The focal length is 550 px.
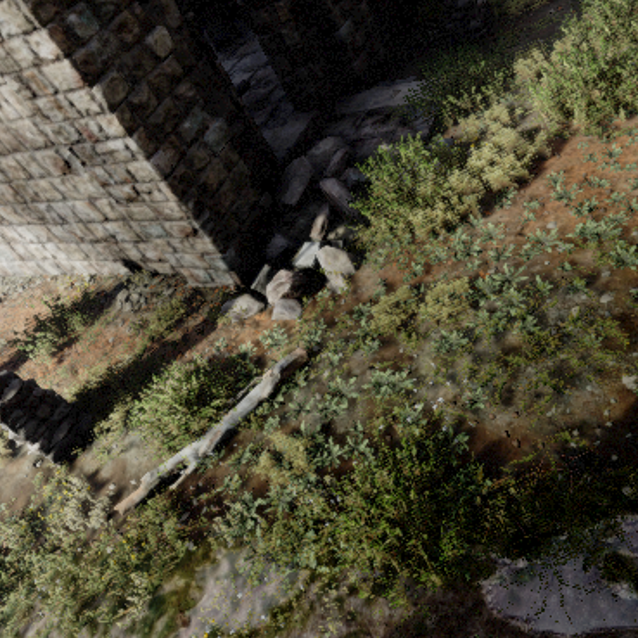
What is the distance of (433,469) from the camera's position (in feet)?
16.4

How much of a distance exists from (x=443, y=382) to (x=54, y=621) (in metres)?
4.73

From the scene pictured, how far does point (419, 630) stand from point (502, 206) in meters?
4.75

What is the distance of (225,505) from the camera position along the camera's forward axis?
20.1ft

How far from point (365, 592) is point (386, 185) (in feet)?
16.3

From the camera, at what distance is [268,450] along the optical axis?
621 centimetres

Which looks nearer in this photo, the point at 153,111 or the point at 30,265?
the point at 153,111

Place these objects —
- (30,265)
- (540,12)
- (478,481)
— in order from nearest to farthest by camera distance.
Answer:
1. (478,481)
2. (540,12)
3. (30,265)

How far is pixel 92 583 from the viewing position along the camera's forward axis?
635 centimetres

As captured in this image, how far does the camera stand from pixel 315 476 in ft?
18.6

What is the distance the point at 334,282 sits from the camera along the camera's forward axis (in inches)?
291

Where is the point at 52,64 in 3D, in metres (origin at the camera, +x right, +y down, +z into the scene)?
(-2.83, -2.75, 6.11)

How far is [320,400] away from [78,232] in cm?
601

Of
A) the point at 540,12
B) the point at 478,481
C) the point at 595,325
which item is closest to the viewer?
the point at 478,481

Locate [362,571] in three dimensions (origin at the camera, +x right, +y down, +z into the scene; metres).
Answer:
(0.39, 2.10, 4.77)

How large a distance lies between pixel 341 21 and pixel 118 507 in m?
8.63

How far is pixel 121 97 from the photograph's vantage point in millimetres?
6429

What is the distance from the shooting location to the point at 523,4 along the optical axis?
10.2 m

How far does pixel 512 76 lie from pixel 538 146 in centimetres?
261

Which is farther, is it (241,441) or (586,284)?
(241,441)

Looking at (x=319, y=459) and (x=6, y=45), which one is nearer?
(x=319, y=459)

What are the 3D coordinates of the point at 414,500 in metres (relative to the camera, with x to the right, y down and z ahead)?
(0.83, 1.53, 4.75)

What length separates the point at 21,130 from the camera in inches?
315
